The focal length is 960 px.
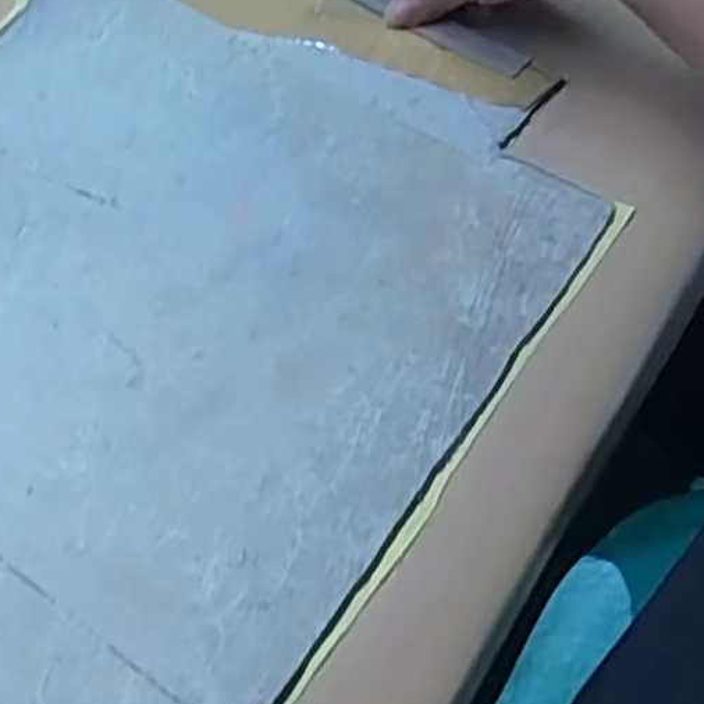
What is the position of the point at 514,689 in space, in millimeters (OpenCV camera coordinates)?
(51, 106, 312)

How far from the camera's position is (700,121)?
400 mm

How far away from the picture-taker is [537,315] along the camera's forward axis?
0.369 meters

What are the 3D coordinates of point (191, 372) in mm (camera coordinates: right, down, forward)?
(-59, 7, 354)

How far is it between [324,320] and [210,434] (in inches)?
2.43

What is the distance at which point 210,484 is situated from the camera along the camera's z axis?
13.01 inches

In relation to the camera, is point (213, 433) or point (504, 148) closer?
point (213, 433)

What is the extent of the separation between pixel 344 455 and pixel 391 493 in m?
0.021

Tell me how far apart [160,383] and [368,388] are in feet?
0.247

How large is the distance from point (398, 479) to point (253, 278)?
3.91 inches

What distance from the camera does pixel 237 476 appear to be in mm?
332

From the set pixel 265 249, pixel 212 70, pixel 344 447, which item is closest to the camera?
pixel 344 447

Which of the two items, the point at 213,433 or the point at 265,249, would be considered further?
the point at 265,249

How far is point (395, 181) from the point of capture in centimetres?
40.1

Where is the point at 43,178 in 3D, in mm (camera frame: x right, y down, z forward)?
(-126, -71, 389)

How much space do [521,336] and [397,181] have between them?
0.088m

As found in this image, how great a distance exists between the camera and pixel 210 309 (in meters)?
0.367

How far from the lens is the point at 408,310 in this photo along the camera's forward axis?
1.209 feet

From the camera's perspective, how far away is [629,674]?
0.260m

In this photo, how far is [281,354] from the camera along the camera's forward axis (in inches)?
14.06

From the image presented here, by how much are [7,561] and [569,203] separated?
252mm

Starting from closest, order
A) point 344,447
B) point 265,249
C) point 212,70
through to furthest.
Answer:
point 344,447 → point 265,249 → point 212,70
